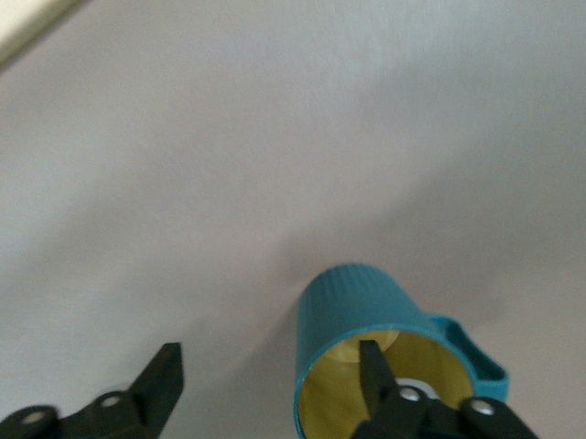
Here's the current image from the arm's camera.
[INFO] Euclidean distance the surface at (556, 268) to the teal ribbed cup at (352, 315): 17.0 cm
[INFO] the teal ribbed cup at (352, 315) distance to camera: 17.6 cm
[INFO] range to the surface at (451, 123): 22.9 cm
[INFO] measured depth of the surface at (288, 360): 25.8 cm
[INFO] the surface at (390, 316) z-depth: 17.3 cm
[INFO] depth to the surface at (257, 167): 23.5 cm
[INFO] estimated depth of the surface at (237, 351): 26.0 cm
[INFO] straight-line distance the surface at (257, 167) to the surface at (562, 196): 20.6 cm
